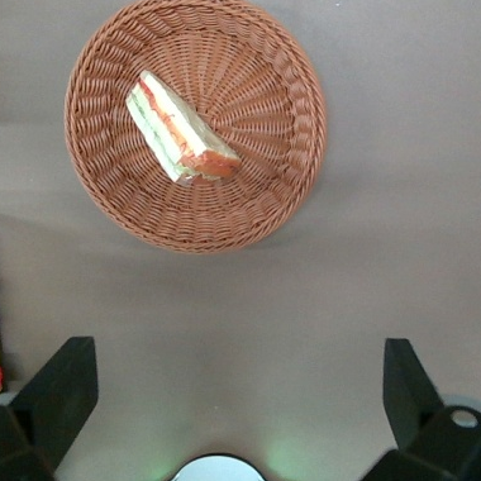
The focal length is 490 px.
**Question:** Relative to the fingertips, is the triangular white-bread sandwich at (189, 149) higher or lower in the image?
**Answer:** Higher.

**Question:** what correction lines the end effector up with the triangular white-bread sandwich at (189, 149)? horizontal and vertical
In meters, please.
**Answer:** Left: 0.076 m; up: 0.036 m.

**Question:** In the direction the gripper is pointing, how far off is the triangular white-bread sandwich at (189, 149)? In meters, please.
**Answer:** 0.331 m.

